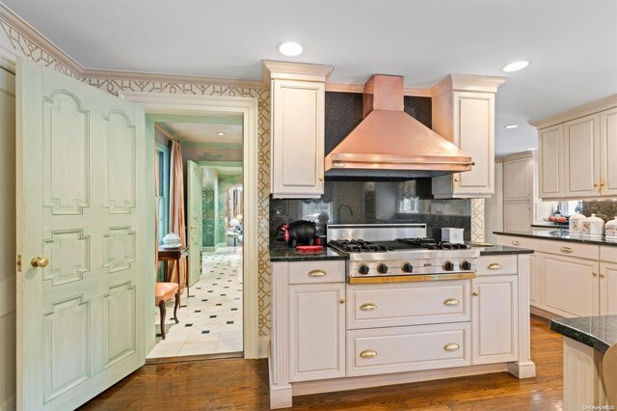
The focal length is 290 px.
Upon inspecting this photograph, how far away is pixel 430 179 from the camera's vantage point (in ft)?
9.40

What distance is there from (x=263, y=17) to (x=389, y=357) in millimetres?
2343

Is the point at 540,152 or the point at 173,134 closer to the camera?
the point at 540,152

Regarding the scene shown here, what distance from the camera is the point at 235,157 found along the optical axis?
19.3ft

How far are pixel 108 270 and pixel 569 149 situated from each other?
15.9ft

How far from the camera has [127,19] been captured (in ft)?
5.74

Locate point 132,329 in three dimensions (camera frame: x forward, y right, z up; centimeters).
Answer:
(232, -139, -98)

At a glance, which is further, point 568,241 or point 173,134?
point 173,134

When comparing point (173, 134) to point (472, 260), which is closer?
point (472, 260)

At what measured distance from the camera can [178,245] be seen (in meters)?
3.99

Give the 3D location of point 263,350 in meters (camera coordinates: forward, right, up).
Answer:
(2.61, -0.40, -1.29)

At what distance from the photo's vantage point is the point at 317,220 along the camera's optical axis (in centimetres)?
267

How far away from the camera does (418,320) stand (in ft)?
6.87

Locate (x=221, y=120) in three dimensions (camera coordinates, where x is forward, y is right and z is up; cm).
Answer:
(280, -83, 81)

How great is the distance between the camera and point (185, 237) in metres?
4.81

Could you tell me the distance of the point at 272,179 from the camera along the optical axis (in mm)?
2273

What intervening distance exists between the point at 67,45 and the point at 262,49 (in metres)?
1.37

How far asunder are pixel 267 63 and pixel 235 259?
6173 mm

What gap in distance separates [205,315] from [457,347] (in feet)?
9.14

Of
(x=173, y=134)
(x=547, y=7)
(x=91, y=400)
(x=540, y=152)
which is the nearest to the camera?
(x=547, y=7)

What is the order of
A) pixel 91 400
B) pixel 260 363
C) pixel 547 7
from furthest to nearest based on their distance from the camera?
pixel 260 363
pixel 91 400
pixel 547 7

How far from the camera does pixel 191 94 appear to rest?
2525mm

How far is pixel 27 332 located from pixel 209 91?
2.07m
